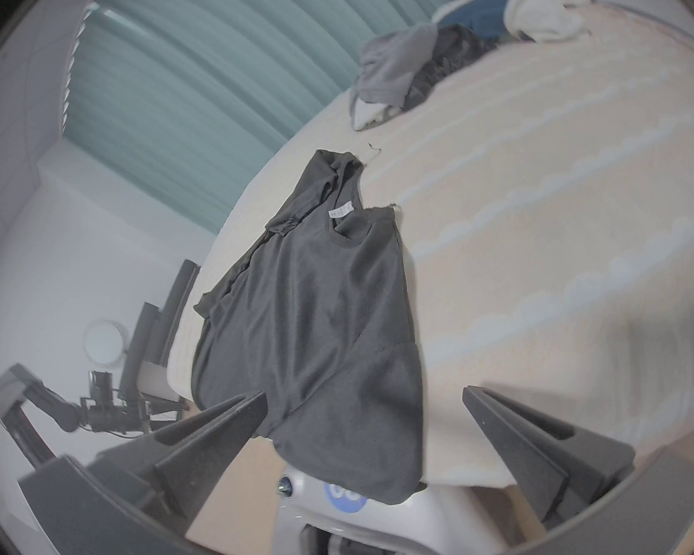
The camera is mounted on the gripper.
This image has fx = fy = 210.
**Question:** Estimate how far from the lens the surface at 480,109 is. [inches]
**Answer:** around 7.2 inches

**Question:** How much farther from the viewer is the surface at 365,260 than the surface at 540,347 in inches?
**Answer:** around 3.9 inches

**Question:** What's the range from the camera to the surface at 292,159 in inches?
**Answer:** around 28.2 inches

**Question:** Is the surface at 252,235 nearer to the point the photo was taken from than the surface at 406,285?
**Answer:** no

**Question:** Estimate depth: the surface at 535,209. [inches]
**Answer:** around 4.1 inches

